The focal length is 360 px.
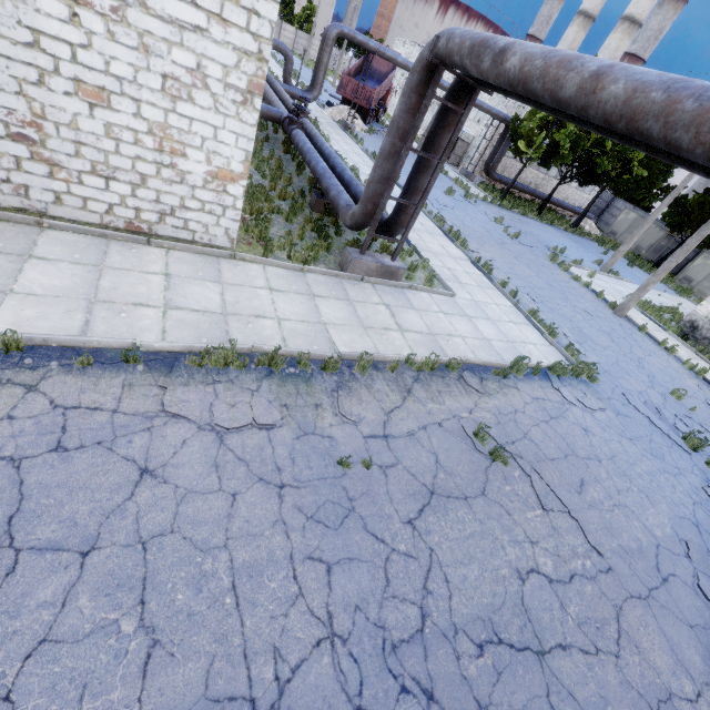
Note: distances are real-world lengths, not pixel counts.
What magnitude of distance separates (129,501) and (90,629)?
1.11 metres

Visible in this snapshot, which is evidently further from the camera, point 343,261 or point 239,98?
point 343,261

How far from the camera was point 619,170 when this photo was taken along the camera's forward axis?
92.9ft

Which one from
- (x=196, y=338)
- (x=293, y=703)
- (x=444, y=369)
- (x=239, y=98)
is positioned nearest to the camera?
(x=293, y=703)

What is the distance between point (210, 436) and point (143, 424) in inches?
32.0

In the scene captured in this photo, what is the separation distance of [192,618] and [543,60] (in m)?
7.71

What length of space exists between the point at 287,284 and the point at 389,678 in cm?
695

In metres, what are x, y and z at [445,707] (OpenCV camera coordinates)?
(0.91, 3.54, 3.57)

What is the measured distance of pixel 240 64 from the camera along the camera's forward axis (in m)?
6.12

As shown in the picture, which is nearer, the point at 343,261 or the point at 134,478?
the point at 134,478

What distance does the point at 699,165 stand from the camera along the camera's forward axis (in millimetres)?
4152

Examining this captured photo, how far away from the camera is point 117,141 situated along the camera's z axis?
6320 mm

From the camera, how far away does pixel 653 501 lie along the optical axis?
7379mm

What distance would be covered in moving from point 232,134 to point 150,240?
8.64 feet

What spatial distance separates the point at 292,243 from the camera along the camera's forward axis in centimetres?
951

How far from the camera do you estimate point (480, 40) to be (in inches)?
226

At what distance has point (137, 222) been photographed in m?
7.35

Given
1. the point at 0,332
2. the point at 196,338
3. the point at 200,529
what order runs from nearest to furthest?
the point at 200,529 < the point at 0,332 < the point at 196,338

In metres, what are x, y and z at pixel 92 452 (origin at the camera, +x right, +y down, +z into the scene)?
(-3.00, 1.11, 4.05)

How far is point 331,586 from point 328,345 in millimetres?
4188

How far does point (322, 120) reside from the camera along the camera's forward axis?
1025 inches

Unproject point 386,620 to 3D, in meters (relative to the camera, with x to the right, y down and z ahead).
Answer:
(0.35, 2.94, 3.93)

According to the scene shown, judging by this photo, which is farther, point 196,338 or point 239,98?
point 239,98
